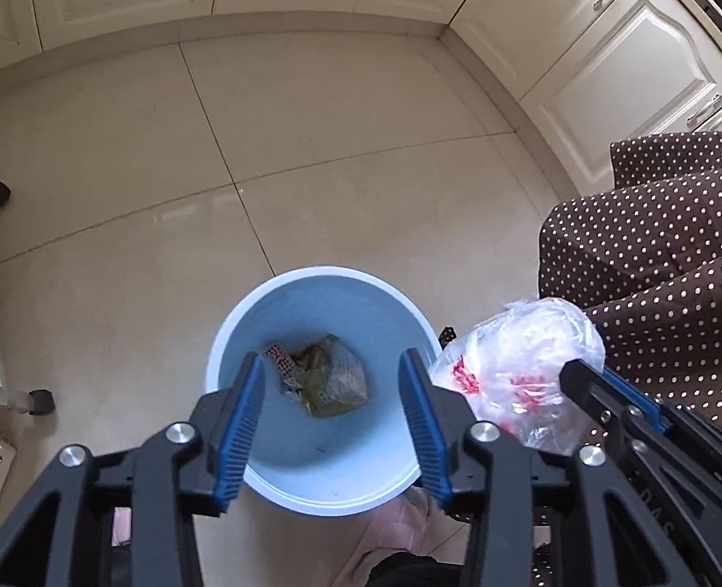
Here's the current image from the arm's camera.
the point at <577, 334> / the point at <33, 167> distance (cm) = 83.2
the point at <428, 551> ↔ the point at <481, 216> distance (cm) = 74.4
the point at <532, 193> distance to camera (cm) = 100.9
the point at <33, 167>-the point at <564, 470> closer to camera = point at <564, 470>
measured distance the point at <564, 470> to the point at <608, 233> (cm) = 31.1
closest between the point at <608, 233> and the point at <481, 216> = point at <608, 233>
lens-to-point at <577, 334> distance (cm) = 16.9
